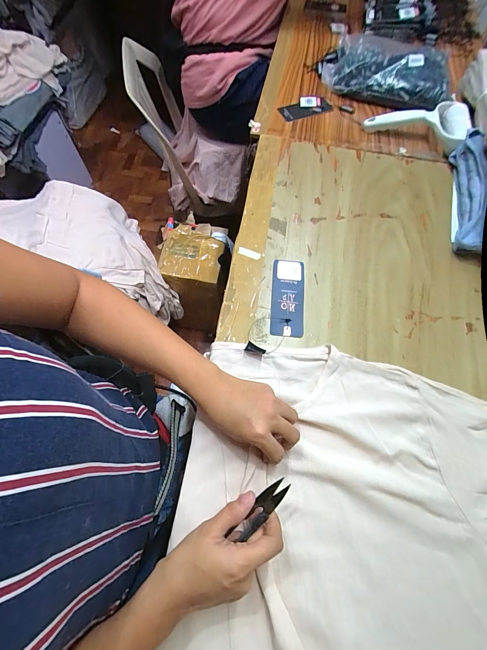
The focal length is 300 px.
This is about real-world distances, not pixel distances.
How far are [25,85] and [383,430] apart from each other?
1663 mm

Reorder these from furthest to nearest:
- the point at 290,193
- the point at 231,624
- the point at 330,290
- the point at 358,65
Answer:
the point at 358,65 → the point at 290,193 → the point at 330,290 → the point at 231,624

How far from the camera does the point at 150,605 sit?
0.234 metres

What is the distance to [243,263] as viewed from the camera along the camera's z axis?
441 millimetres

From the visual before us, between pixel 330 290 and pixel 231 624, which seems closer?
pixel 231 624

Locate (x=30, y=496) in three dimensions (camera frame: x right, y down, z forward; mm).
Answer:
(-112, 90, 155)

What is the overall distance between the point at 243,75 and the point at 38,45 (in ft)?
3.365

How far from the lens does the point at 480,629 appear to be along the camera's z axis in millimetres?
285

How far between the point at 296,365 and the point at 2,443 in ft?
0.985

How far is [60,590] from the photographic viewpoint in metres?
0.181

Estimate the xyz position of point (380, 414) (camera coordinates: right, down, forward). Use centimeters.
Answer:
(16.6, 10.8, 35.7)

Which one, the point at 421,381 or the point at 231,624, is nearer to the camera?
the point at 231,624

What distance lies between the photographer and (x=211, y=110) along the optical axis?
859mm

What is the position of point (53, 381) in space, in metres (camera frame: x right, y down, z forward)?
(-0.118, 0.035, 0.184)

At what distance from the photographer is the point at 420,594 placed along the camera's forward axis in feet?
0.968

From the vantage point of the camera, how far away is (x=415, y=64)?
584mm

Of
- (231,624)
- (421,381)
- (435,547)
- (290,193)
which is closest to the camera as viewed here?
(231,624)

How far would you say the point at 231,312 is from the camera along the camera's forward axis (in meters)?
0.406

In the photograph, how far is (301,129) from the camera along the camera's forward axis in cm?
57.9

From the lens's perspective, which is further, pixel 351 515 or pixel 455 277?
pixel 455 277

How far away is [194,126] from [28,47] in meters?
0.828

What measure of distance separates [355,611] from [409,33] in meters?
1.132

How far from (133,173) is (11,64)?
25.01 inches
